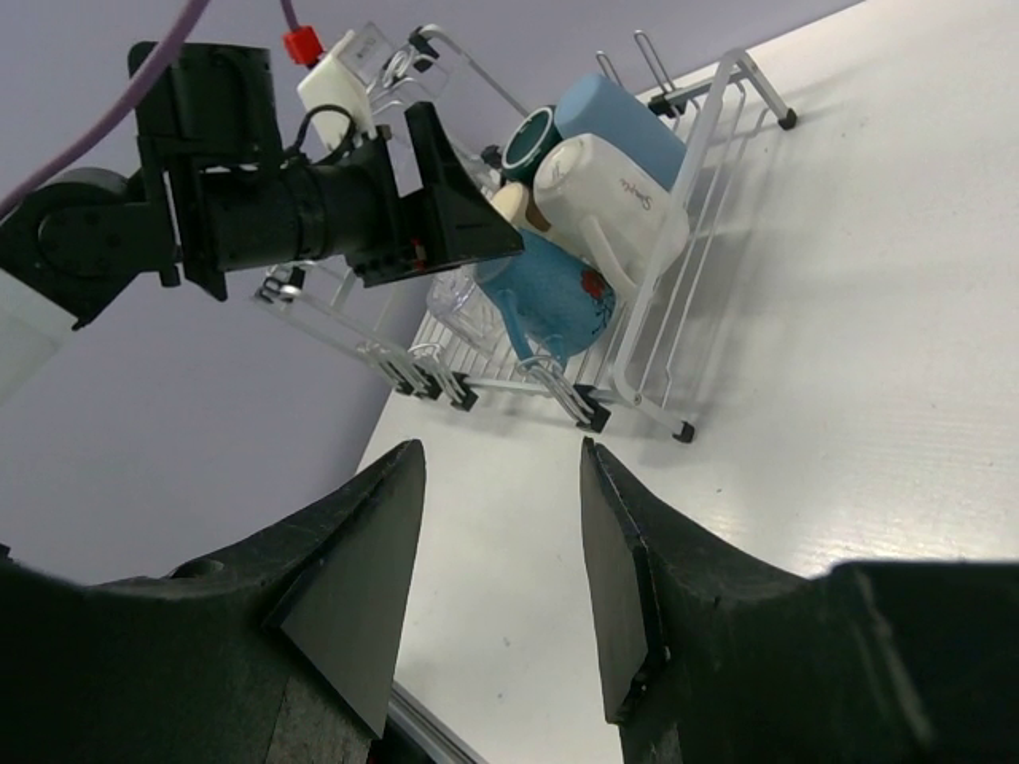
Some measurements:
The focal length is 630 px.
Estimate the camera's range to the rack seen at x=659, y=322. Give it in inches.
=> 21.6
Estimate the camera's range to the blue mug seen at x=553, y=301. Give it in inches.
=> 19.7
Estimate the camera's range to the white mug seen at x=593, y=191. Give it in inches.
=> 17.8
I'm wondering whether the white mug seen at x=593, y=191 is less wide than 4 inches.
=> Yes.
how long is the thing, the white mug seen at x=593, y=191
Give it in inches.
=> 4.3
